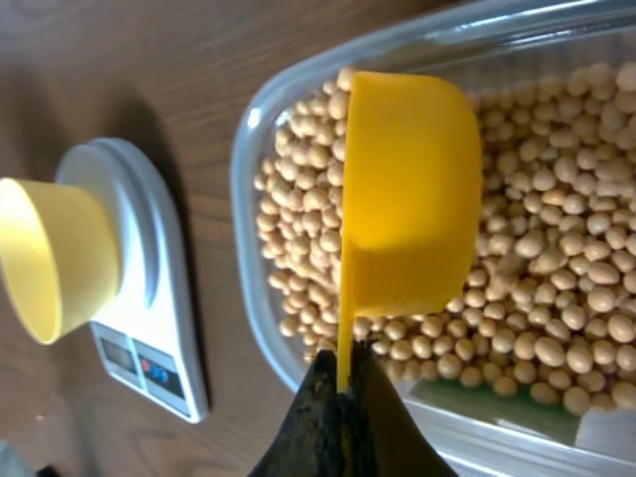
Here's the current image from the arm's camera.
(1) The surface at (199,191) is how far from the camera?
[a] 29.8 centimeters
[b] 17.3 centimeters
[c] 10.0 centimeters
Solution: [a]
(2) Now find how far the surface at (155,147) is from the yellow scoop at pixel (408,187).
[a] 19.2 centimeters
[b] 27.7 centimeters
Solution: [b]
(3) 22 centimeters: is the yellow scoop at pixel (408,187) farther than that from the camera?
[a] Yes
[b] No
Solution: [b]
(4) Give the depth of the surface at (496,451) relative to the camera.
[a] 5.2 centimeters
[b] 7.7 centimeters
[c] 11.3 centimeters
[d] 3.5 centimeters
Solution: [c]
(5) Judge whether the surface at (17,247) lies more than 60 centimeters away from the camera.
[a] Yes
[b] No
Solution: [b]
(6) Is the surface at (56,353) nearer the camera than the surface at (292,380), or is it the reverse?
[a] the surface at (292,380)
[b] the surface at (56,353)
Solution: [a]
